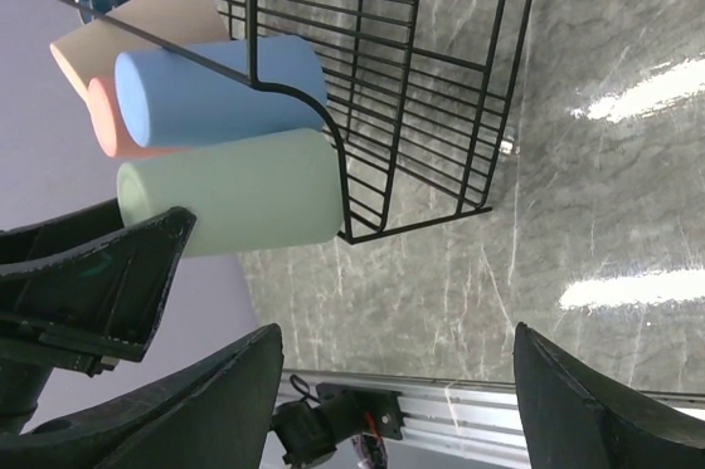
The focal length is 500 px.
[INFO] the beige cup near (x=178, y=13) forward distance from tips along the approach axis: 35.9 cm
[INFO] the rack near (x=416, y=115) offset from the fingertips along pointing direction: 37.0 cm
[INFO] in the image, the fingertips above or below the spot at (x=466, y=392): above
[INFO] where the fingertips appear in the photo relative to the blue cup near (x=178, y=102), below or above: below
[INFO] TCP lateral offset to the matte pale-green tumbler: 9.0 cm to the left
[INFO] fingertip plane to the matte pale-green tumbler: 15.6 cm
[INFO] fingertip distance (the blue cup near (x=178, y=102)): 25.8 cm
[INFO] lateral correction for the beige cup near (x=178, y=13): left
